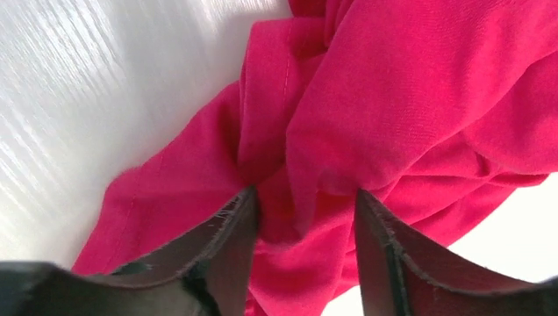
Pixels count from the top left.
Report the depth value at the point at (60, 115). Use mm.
~136 millimetres

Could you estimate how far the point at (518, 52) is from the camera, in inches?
~4.5 inches

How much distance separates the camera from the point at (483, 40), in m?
~0.110 metres

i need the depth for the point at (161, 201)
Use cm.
~14.5 centimetres

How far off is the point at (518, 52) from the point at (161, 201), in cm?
~13.4 centimetres

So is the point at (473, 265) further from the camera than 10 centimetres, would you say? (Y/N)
N

